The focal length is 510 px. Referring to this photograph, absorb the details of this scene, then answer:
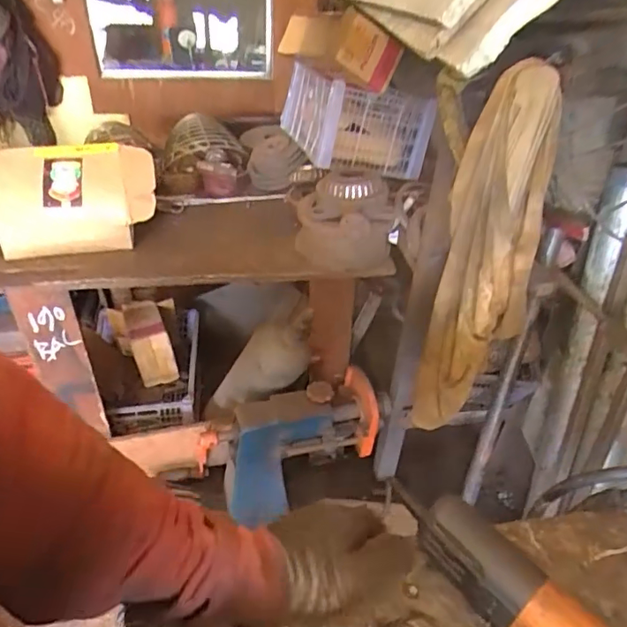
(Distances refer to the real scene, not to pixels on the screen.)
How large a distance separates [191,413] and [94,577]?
106.9 centimetres

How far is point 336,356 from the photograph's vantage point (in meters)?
1.329

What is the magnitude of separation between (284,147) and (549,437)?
0.998 meters

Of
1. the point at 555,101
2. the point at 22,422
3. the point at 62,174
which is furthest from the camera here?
the point at 62,174

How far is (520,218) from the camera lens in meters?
0.785

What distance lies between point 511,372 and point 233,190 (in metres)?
0.840

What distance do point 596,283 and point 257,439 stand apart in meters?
0.803

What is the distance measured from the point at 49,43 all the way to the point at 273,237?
0.933m

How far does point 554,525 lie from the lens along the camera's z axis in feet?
1.713

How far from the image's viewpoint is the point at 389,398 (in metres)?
1.286

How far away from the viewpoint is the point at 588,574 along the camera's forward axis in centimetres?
48.7

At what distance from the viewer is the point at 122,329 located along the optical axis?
153.1 cm

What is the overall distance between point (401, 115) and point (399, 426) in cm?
75.3

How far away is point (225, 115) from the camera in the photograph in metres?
1.602

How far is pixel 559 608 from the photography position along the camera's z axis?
1.326 feet

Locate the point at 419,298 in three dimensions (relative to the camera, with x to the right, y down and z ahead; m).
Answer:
(0.234, -0.032, 1.130)

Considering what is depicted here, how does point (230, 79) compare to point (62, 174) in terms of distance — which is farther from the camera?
point (230, 79)

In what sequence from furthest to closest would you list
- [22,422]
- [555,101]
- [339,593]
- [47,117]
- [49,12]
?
[47,117] → [49,12] → [555,101] → [339,593] → [22,422]

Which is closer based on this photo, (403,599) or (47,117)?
(403,599)

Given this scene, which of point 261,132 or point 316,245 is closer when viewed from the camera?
point 316,245

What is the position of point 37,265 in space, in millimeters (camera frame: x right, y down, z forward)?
(-560, -98, 1032)

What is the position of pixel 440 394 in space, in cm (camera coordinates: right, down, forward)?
(25.6, 16.3, 102.9)

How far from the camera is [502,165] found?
2.516ft
